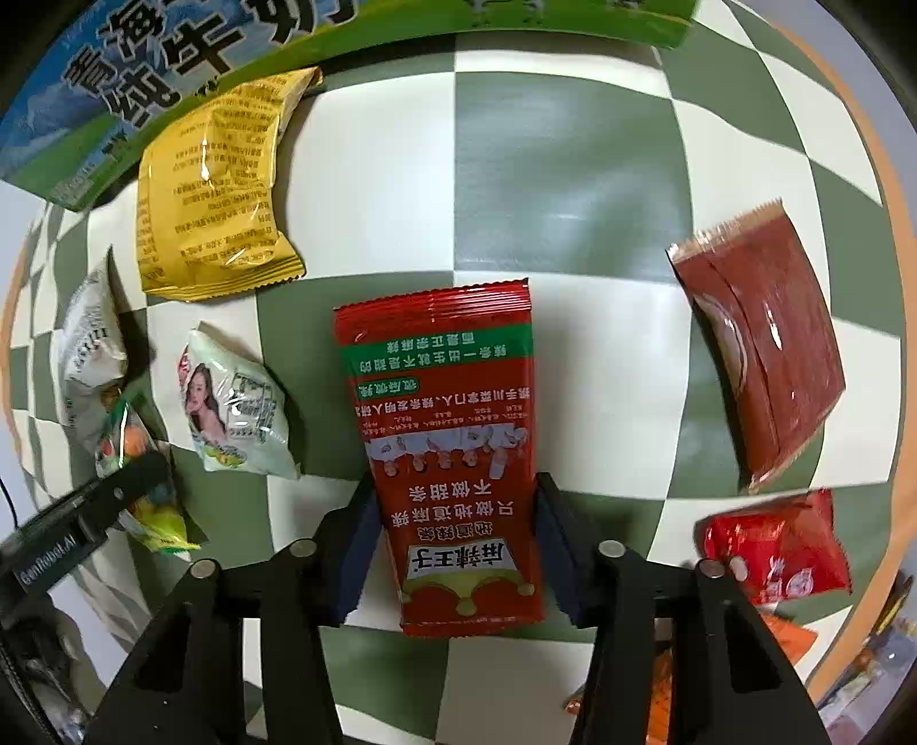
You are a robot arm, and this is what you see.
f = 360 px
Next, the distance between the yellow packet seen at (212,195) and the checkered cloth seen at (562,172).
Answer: The actual distance between the yellow packet seen at (212,195) and the checkered cloth seen at (562,172) is close to 117 millimetres.
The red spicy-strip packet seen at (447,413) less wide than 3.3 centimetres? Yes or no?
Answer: No.
